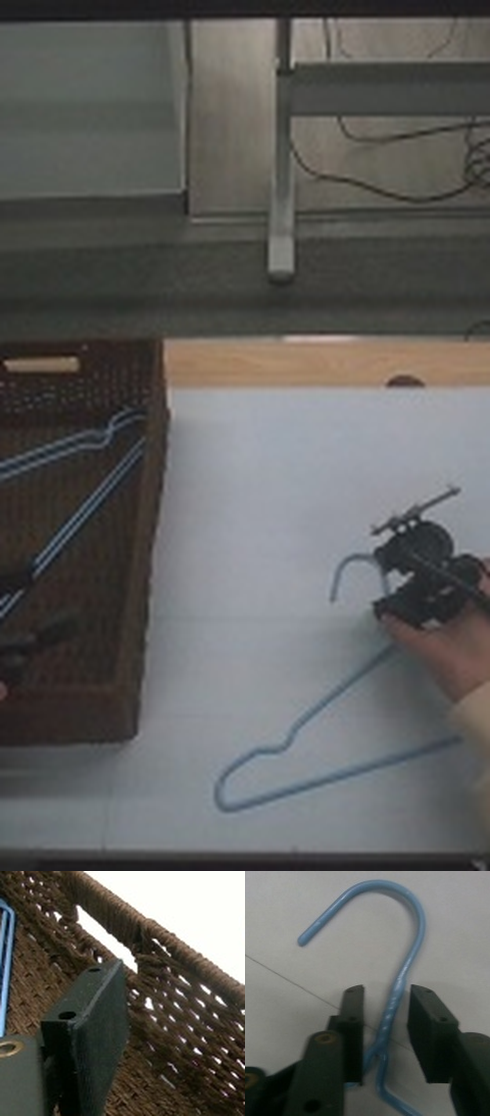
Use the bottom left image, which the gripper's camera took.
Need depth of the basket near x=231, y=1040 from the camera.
176 mm.
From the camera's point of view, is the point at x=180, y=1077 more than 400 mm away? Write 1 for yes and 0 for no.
0
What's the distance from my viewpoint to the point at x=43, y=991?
313 mm.
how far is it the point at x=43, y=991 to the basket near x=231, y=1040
186 mm.
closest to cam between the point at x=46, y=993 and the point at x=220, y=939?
The point at x=46, y=993.
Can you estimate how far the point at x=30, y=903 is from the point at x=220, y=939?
189 mm.
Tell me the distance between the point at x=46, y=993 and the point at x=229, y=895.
260 mm.
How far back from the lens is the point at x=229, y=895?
424 mm.
